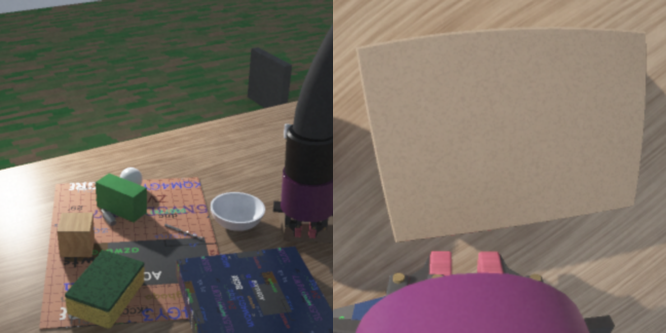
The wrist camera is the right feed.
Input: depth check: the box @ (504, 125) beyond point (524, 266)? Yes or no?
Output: no
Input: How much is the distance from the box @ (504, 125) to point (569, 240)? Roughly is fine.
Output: Roughly 10cm in a straight line.
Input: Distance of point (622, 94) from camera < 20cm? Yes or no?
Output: yes
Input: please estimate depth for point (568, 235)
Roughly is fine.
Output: Its depth is about 18cm.
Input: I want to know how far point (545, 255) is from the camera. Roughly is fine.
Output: I'd estimate 18cm.
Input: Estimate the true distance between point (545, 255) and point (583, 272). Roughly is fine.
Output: My estimate is 3cm.
